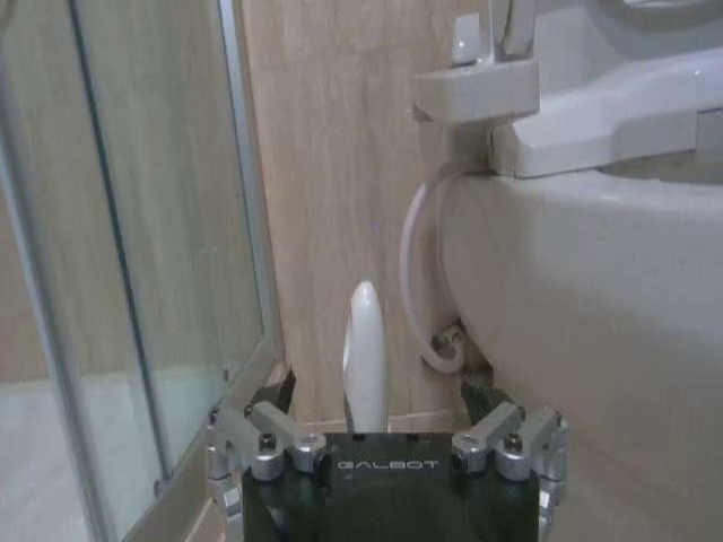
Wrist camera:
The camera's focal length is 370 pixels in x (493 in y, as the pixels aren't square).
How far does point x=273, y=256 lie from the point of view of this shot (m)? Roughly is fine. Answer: Point x=273, y=256 sits about 0.71 m away.
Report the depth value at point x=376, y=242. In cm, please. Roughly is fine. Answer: Roughly 70 cm.
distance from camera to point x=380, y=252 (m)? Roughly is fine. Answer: Its depth is about 0.70 m.
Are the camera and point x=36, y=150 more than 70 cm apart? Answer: No
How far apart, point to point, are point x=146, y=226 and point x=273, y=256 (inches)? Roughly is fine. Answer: It's about 11 in.
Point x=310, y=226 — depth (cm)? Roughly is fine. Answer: Estimated at 70 cm.
